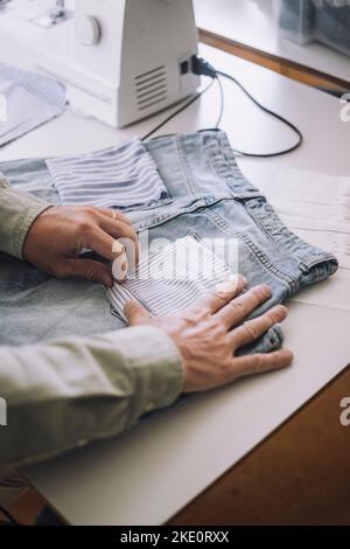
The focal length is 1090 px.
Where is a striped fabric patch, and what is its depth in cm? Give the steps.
Location: (170, 278)
Opposite edges: (111, 303), (221, 259)
Apparent size = √((221 - 111)² + (303 - 259)²) = 118 px
Physical size ≈ 14.3 cm
Depth = focal length × physical size / apparent size = 1090 × 14.3 / 118 = 132.1 cm
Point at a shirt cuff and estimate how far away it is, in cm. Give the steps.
Location: (151, 367)
Opposite edges: (139, 326), (162, 407)
Apparent size = √((162 - 139)² + (407 - 326)²) = 84 px
Physical size ≈ 9.1 cm
Depth = focal length × physical size / apparent size = 1090 × 9.1 / 84 = 118.1 cm
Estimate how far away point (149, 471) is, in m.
1.163
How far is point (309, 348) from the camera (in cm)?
126.9
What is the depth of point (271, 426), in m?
1.194
